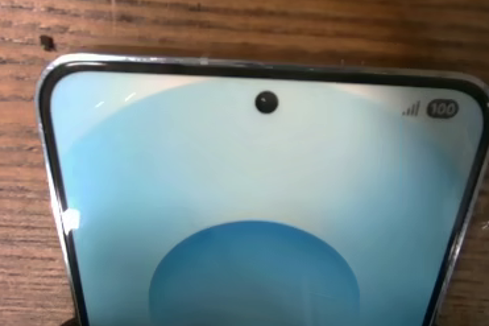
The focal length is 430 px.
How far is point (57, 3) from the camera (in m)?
0.065
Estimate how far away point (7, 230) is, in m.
0.085
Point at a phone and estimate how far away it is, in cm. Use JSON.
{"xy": [265, 184], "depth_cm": 6.9}
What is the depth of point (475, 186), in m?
0.071
